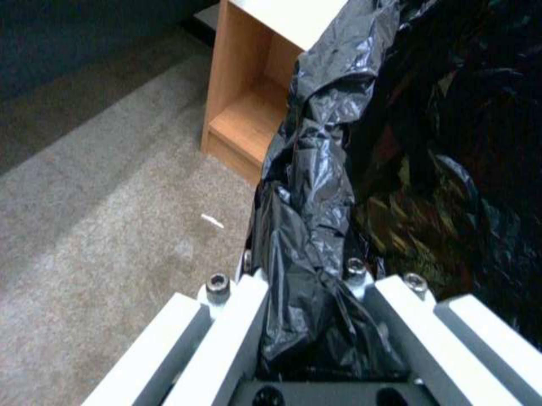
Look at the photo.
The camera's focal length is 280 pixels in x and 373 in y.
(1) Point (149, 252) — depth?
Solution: 490mm
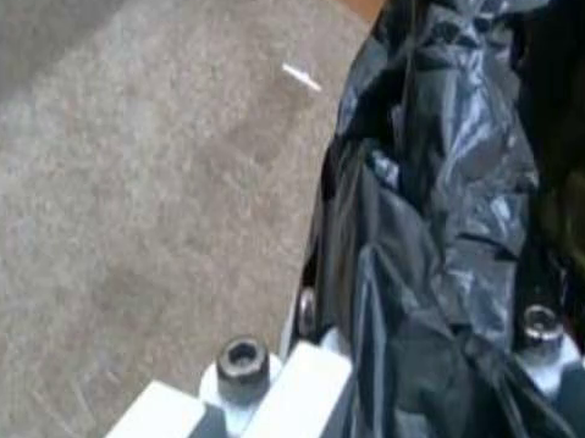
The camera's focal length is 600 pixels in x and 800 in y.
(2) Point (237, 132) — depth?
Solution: 592mm
